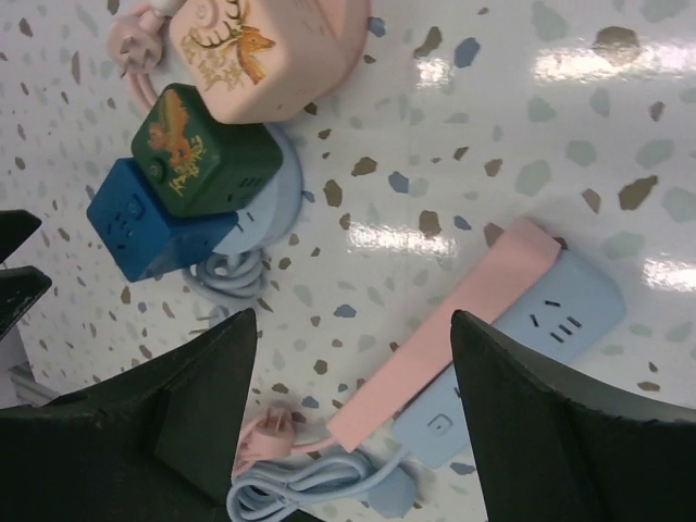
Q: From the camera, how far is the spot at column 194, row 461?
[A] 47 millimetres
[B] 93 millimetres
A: [B]
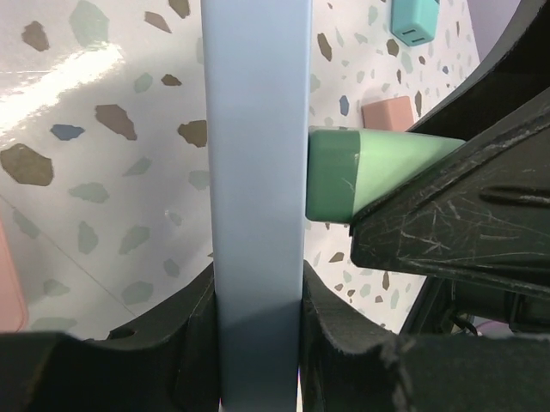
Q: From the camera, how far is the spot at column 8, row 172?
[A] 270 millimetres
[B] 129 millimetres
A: [B]
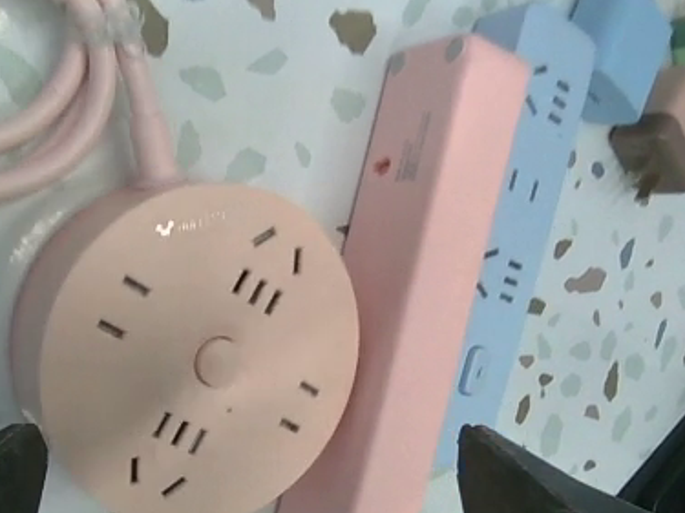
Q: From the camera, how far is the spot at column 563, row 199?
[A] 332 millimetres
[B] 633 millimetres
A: [A]
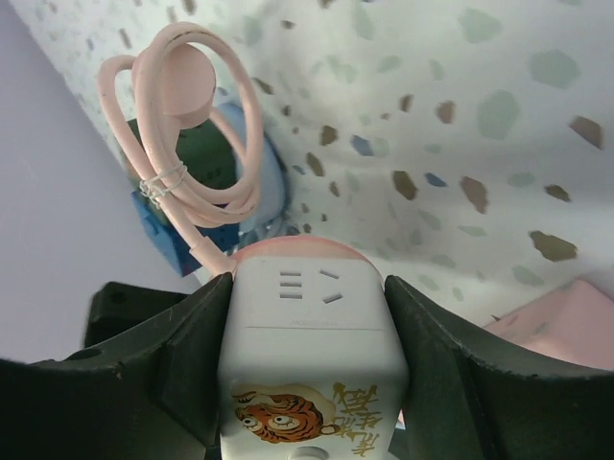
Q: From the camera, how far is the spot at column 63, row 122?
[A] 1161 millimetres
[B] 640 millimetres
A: [B]
